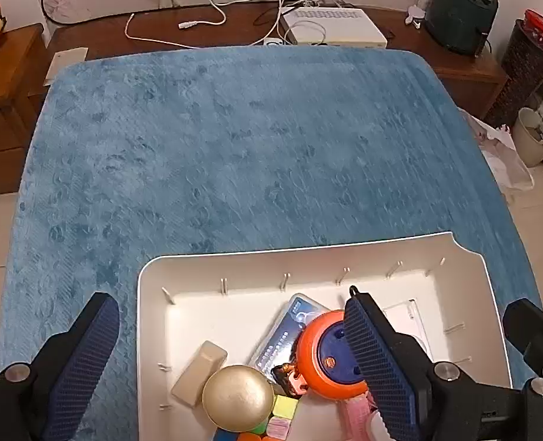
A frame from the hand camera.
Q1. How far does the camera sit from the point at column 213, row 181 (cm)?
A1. ~41.5 cm

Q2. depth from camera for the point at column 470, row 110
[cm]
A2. ~130.0 cm

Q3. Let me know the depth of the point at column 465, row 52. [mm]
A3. ~1136 mm

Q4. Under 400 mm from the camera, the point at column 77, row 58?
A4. no

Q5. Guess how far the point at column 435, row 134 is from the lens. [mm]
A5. ~491 mm

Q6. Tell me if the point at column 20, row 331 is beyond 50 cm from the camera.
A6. no

